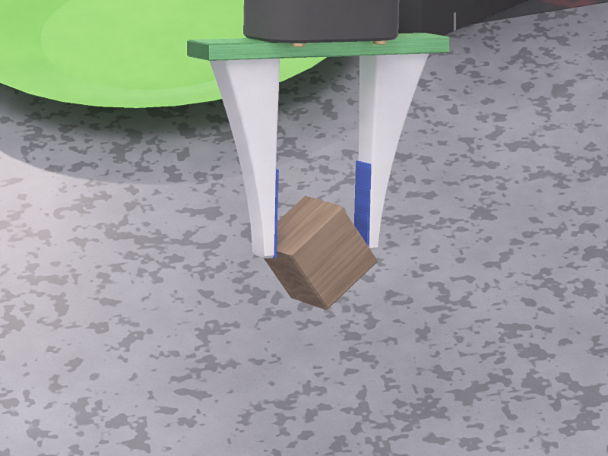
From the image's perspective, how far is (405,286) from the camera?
1151 mm

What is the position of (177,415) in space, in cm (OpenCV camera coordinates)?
(-5.3, 7.9, 107.5)

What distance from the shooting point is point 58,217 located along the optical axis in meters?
1.210

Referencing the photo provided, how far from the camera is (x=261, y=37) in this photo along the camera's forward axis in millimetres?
900

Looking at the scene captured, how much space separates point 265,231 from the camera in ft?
2.995

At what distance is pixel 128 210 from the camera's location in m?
1.213

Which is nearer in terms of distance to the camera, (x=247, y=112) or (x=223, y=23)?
(x=247, y=112)

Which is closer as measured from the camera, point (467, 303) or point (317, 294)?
point (317, 294)

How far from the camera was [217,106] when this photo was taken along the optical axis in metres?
1.293

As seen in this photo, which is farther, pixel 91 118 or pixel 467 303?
pixel 91 118

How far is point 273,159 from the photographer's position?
0.910 metres

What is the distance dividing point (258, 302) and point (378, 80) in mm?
240

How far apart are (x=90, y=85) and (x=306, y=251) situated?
1.354 feet

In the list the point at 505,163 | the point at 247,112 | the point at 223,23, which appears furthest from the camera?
the point at 223,23

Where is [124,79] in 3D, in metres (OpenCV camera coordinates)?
(-0.092, -0.076, 1.310)

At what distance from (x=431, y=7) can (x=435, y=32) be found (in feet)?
0.053

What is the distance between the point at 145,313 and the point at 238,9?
28.0 cm

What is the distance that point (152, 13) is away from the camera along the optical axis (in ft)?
4.496

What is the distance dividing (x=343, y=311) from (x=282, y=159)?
0.445ft

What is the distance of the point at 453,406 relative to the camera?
1074 millimetres

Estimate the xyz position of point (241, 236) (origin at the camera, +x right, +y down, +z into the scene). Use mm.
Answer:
(-29, 4, 1190)

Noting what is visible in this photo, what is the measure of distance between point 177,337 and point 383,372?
95 mm

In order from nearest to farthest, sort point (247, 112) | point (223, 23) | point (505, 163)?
point (247, 112), point (505, 163), point (223, 23)
